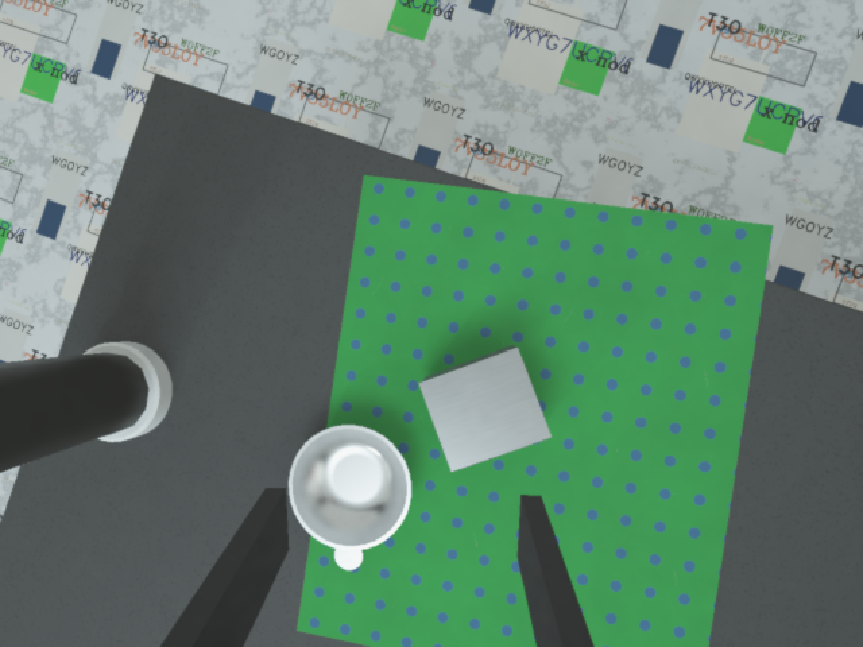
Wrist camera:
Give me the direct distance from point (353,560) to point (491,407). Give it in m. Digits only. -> 0.196
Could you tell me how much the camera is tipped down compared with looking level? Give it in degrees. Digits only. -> 85
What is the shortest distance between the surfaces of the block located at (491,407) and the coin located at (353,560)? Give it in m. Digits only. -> 0.119
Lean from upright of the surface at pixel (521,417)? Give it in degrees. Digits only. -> 90
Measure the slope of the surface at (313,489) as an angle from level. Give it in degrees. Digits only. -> 45
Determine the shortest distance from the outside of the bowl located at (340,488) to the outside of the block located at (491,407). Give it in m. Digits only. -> 0.037
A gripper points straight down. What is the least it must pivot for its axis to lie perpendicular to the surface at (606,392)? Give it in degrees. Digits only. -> 0
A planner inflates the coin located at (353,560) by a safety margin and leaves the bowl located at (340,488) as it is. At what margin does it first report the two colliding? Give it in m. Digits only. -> 0.019
